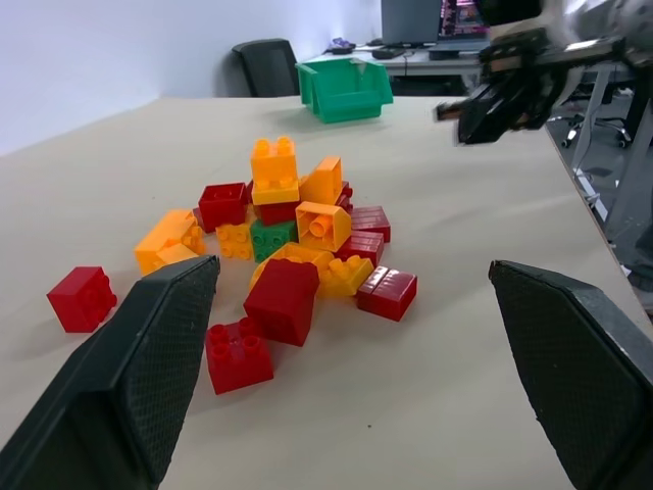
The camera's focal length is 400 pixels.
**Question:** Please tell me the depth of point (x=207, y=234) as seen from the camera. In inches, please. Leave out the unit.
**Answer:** 13

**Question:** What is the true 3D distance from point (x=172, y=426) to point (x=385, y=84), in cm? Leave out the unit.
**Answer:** 65

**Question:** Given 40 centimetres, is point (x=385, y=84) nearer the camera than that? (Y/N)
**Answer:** N

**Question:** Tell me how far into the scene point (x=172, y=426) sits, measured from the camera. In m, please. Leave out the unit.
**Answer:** 0.07

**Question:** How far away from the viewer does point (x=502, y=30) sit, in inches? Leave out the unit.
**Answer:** 11

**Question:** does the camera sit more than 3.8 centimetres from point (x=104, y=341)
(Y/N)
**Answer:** Y

